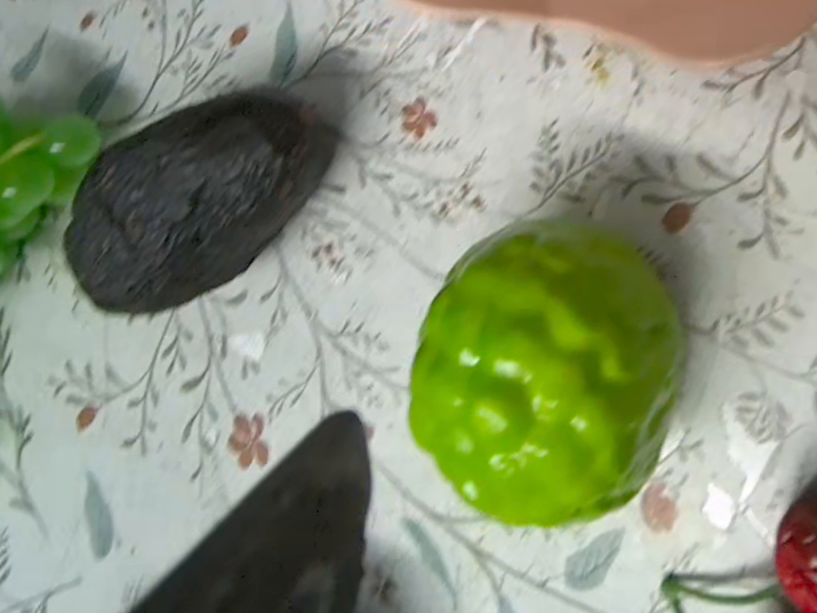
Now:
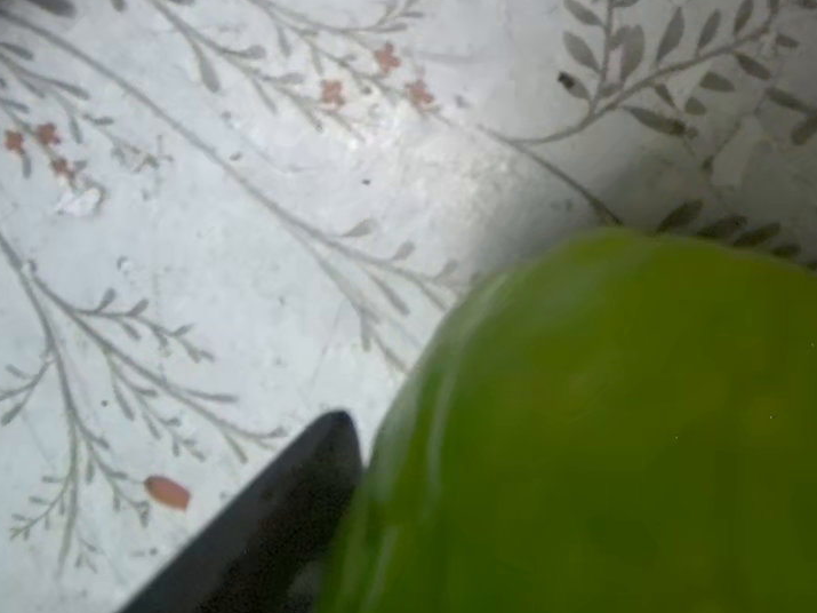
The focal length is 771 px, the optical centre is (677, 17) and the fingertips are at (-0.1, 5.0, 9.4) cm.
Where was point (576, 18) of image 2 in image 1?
[536, 159]
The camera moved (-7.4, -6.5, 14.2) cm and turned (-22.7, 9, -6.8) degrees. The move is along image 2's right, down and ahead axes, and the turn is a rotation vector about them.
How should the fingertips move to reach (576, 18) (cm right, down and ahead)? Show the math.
Match in image 1: (536, 159)
Lens distortion: small, but non-square pixels can throw off triangulation
Depth: about 10.5 cm
Right of the camera = (x - centre x) * depth / focal length = (576 - 677) * 10.5 / 771 = -1.4 cm
Down from the camera = (y - centre y) * depth / focal length = (18 - 17) * 10.5 / 771 = 0.0 cm
Offset = (right, down, depth) - fingertips = (-1.4, 0.0, 10.5) - (-0.1, 5.0, 9.4) = (-1.3, -5.0, 1.1) cm
Between the fingers? no
